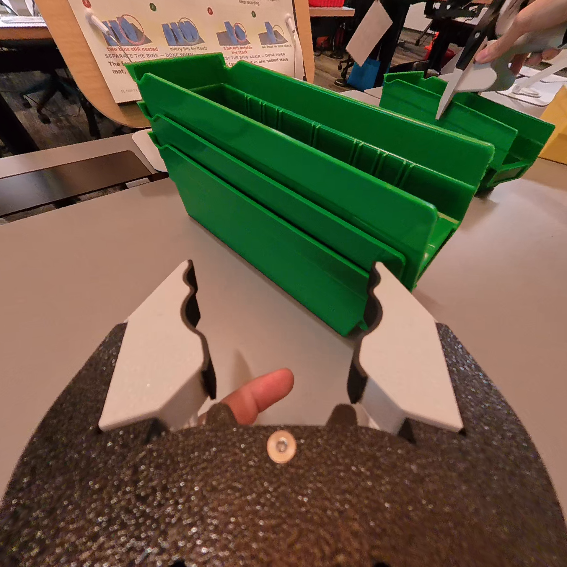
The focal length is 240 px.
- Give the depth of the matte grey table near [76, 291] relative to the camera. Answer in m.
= 0.244
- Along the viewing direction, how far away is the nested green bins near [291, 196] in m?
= 0.162
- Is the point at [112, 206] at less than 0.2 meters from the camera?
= nope
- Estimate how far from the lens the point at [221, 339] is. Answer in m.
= 0.227
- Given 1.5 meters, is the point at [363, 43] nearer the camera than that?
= nope
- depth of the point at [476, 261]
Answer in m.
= 0.318
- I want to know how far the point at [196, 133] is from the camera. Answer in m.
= 0.204
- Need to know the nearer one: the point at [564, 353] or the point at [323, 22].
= point at [564, 353]
